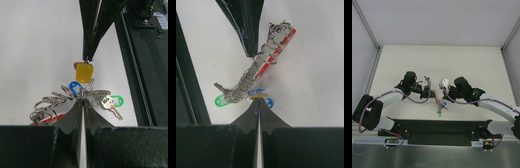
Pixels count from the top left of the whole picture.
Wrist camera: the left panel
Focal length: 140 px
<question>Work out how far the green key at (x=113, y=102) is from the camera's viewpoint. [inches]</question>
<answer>10.7 in</answer>
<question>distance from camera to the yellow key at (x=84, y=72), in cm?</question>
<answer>17.9 cm</answer>
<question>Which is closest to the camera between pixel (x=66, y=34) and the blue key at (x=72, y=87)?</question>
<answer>the blue key at (x=72, y=87)</answer>
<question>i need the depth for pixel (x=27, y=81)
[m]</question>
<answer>0.270 m</answer>
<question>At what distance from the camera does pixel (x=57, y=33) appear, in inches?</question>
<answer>13.0 in</answer>
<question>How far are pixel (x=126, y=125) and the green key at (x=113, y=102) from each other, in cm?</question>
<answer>5.0 cm</answer>
